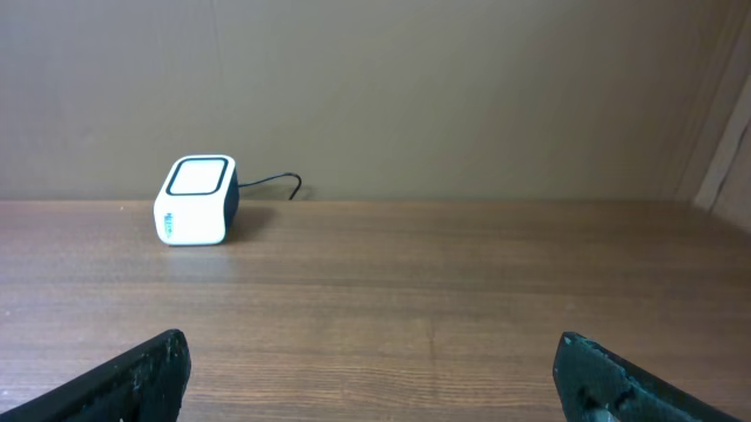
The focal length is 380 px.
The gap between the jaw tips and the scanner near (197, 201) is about 44.9 cm.
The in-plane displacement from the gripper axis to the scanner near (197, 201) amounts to 22.4 cm to the left and 11.9 cm down.
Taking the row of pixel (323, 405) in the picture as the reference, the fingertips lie above it.
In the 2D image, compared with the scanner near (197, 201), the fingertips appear lower.
